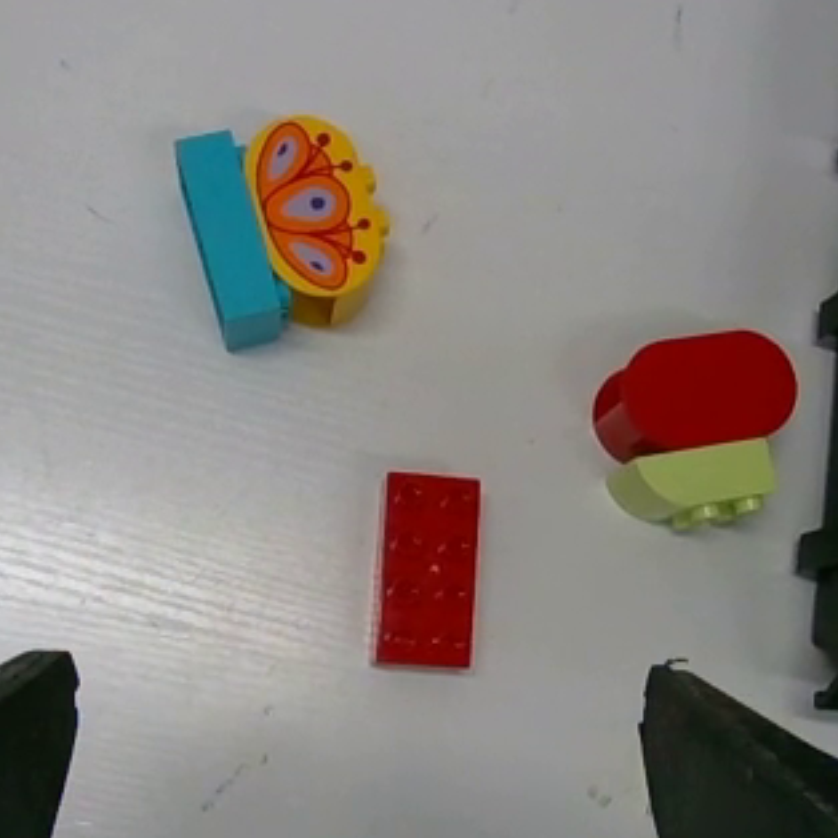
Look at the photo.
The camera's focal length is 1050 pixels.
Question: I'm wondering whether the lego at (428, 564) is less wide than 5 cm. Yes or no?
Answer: Yes

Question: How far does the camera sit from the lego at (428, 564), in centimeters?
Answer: 34.4 cm

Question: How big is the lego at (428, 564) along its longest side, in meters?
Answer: 0.062 m

